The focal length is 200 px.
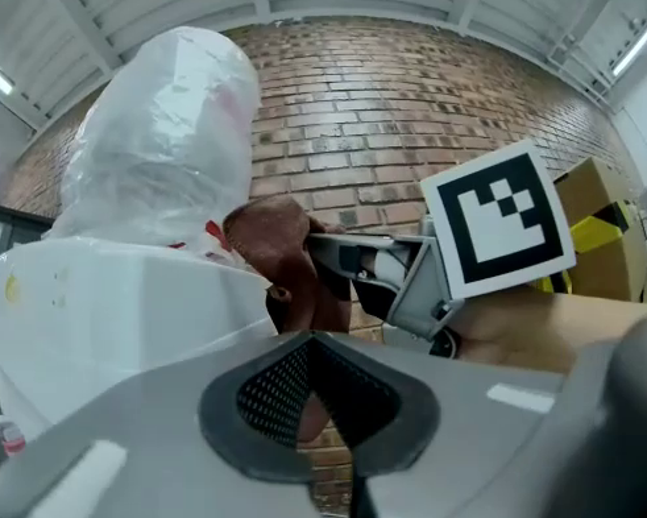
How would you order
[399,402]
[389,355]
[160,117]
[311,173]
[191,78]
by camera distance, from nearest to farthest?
[399,402], [389,355], [160,117], [191,78], [311,173]

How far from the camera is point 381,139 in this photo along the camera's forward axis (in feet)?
1.784

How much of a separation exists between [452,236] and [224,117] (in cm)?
28.0

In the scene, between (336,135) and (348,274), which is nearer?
(348,274)

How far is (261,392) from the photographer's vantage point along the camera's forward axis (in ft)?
0.225

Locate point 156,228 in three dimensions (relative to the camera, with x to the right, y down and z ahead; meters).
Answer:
(-0.151, -0.024, 0.144)

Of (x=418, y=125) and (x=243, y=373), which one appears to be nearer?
(x=243, y=373)

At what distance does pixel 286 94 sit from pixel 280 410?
84.3 centimetres

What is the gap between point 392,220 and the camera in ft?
1.641

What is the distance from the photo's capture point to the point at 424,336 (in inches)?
4.18

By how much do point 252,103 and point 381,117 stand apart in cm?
46.8

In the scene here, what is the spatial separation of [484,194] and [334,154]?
530mm

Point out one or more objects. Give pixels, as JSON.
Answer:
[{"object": "dispenser", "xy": [111, 306]}, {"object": "cloth", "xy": [272, 247]}]

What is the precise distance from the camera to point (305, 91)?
0.579m

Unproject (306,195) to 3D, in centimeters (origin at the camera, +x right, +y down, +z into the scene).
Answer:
(-4.5, -16.7, 50.7)

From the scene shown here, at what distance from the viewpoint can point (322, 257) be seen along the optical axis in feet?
0.555

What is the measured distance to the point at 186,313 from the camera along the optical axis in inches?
3.39

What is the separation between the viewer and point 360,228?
1.629 feet
